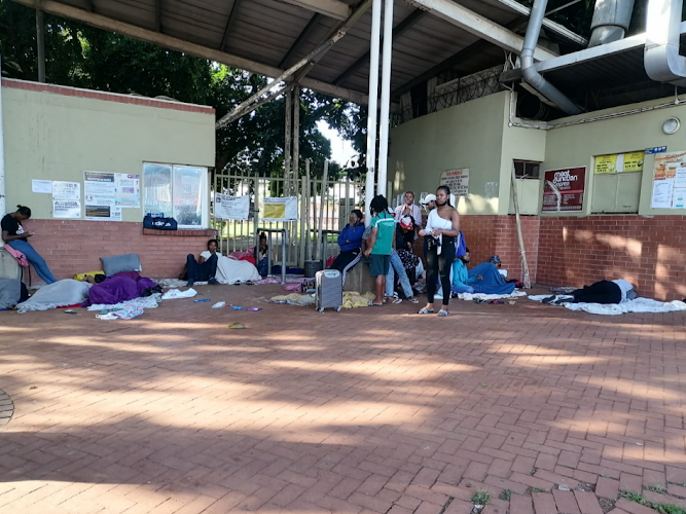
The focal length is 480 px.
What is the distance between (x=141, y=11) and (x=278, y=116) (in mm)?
5416

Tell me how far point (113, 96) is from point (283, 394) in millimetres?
7865

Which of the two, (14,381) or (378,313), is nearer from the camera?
(14,381)

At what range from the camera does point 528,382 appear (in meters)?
4.27

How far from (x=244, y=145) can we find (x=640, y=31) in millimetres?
12018

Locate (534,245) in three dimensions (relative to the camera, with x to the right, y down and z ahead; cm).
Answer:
(413, -26, 1044)

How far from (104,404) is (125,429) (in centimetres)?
54

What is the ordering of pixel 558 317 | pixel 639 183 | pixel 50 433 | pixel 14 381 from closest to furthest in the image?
pixel 50 433 < pixel 14 381 < pixel 558 317 < pixel 639 183

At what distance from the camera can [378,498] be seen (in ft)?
8.28

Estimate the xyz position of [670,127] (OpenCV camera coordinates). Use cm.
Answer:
(545, -215, 808)

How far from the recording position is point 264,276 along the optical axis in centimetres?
1087

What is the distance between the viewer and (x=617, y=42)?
806cm

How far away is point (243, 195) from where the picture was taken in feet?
35.3

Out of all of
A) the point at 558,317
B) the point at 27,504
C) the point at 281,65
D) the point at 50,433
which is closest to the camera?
the point at 27,504

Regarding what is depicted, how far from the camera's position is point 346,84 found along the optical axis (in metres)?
13.8

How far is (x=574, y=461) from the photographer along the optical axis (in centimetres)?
292

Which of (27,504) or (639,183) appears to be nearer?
(27,504)

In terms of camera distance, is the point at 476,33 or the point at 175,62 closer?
the point at 476,33

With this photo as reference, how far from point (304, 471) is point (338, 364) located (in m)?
1.96

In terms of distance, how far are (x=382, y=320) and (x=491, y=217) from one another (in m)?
4.73

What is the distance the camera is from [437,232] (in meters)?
6.71

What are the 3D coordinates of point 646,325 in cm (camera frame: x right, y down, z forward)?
(417, 94, 666)

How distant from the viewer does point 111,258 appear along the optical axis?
9.27 m
